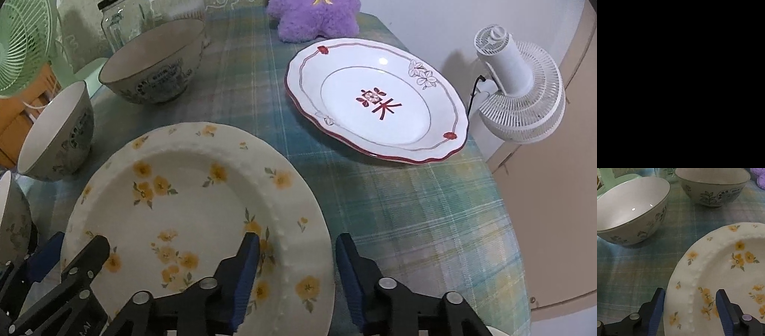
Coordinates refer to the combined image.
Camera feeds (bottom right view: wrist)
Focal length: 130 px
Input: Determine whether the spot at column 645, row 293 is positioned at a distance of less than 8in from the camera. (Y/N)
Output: Y
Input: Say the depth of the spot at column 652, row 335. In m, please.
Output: roughly 0.069m
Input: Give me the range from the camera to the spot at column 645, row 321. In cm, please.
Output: roughly 7.4cm
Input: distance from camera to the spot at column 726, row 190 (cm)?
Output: roughly 16.0cm
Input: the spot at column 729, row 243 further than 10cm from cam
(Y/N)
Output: Y
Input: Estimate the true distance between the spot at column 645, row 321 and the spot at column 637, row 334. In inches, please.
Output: roughly 0.5in
